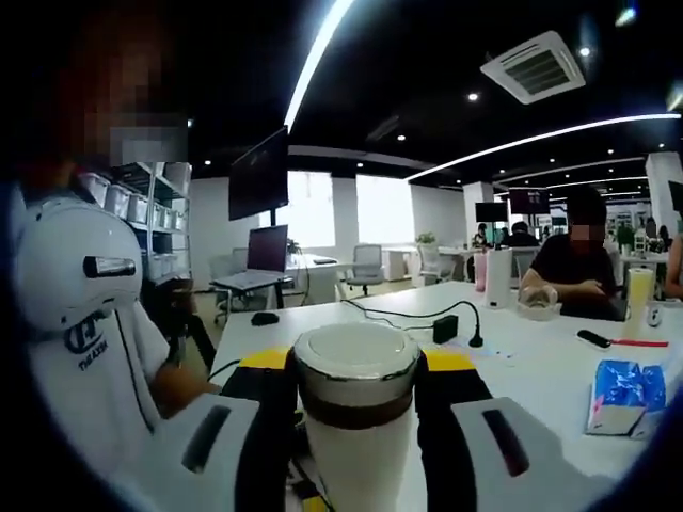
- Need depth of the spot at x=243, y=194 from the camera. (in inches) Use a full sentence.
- The depth of the spot at x=243, y=194 is 42.2 in.
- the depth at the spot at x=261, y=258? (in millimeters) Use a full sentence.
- The spot at x=261, y=258 appears at a camera distance of 1085 mm.
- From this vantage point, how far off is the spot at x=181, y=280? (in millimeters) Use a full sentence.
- The spot at x=181, y=280 lies at roughly 2432 mm from the camera.
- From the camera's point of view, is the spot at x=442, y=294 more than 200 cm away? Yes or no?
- No
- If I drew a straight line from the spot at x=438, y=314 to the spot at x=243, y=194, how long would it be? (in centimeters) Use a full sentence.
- The vector from the spot at x=438, y=314 to the spot at x=243, y=194 has a length of 107.3 cm.
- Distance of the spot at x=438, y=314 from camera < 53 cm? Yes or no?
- No
